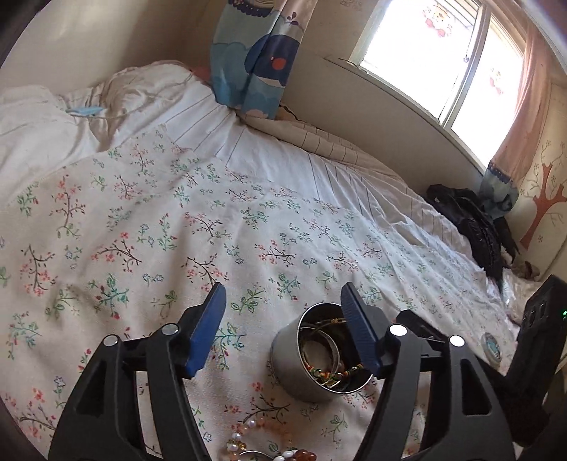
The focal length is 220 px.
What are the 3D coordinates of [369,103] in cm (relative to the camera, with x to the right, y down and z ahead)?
(41.1, -59.8, 84.0)

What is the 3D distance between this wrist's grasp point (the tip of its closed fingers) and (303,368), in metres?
0.079

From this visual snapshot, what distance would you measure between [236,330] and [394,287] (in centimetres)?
27.8

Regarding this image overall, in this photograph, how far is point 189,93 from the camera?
0.500 meters

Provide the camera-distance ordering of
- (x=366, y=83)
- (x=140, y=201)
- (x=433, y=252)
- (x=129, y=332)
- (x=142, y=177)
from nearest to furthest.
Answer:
1. (x=129, y=332)
2. (x=140, y=201)
3. (x=142, y=177)
4. (x=433, y=252)
5. (x=366, y=83)

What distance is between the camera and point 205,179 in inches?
15.46

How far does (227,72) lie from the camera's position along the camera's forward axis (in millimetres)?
608

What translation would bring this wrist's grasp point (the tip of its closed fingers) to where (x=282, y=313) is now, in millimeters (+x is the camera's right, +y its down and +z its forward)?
(2, 58, 104)

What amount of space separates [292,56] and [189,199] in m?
0.734

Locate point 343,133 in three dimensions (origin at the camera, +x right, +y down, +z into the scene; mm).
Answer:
(292, -454, 923)

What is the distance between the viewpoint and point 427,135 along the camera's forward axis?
34.99 inches

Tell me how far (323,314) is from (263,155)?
493 millimetres

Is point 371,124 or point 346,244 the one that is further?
point 371,124

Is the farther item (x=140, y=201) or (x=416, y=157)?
(x=416, y=157)

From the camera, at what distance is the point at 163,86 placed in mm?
442

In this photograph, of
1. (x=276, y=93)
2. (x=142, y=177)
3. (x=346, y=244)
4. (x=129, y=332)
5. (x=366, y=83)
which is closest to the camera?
(x=129, y=332)

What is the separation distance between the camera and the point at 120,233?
197mm

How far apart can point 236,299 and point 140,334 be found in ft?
0.357

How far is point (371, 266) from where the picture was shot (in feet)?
1.230

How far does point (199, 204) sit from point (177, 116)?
304mm

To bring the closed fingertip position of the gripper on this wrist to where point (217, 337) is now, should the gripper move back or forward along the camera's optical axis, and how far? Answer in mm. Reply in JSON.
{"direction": "forward", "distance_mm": 44}

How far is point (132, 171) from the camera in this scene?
30.9 centimetres

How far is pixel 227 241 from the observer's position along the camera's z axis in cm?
27.9

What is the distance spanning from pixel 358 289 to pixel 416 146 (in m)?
1.014

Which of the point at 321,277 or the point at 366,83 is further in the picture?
the point at 366,83

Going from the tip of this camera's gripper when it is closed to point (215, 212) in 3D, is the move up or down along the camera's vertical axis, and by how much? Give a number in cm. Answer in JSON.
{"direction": "up", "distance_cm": 6.3}

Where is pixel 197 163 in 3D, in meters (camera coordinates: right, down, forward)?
(-0.175, -0.140, 0.415)
